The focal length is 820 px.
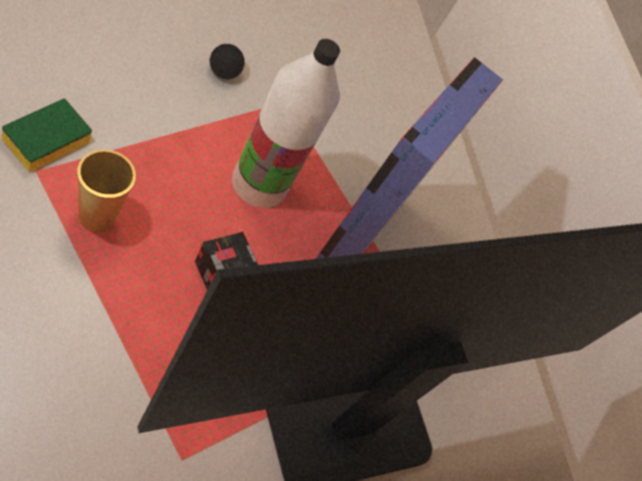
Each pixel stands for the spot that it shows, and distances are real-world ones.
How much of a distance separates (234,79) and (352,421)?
1.987 feet

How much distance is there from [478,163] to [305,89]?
651mm

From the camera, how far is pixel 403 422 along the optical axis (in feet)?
3.731

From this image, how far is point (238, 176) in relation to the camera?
1.220m

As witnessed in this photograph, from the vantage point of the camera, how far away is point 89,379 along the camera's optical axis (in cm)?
103.1

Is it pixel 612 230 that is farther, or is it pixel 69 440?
pixel 69 440

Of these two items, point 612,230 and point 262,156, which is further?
point 262,156

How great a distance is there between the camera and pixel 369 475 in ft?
3.553

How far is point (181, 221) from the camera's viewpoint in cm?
118.4

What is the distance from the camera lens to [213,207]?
1.213 metres

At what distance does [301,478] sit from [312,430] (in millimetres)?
66

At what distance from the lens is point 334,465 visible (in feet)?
3.522

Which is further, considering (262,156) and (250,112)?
(250,112)

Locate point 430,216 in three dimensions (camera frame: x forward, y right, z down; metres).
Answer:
(1.346, 0.179, -0.038)

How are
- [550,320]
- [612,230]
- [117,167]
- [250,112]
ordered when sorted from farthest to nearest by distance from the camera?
[250,112], [117,167], [550,320], [612,230]

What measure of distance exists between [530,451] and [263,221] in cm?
51.4

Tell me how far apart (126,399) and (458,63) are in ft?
3.226

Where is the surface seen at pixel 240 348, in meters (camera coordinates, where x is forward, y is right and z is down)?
(0.719, -0.070, 0.094)

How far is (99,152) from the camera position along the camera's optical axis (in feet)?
3.492

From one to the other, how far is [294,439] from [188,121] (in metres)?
0.515

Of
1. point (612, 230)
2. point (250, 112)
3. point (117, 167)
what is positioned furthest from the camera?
point (250, 112)

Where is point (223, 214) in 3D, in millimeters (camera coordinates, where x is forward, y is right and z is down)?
(1213, -144, -38)

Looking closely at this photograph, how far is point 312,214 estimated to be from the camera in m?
1.267
